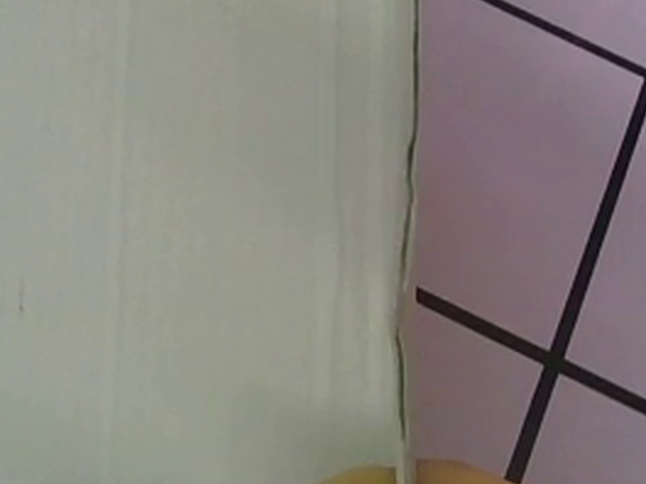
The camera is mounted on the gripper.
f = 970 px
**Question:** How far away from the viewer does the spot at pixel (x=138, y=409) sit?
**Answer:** 6.1 in

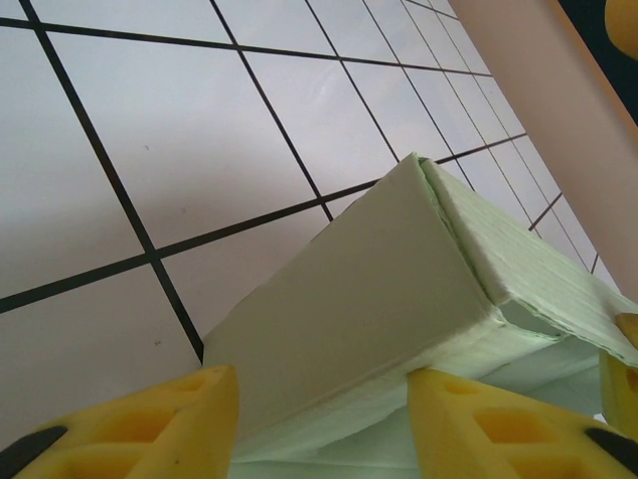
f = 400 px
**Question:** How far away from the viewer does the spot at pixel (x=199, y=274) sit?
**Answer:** 6.0 in

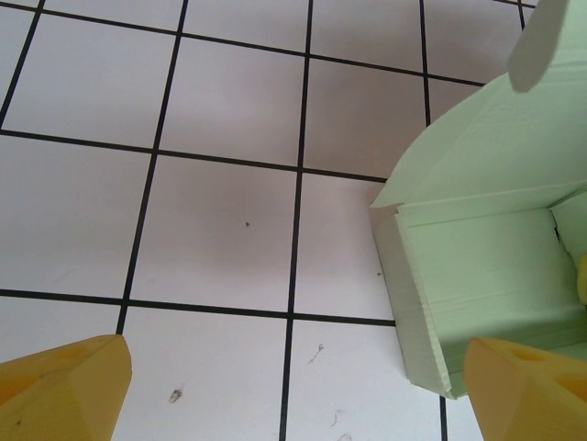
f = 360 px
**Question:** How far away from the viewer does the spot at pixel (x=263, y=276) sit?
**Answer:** 9.1 in

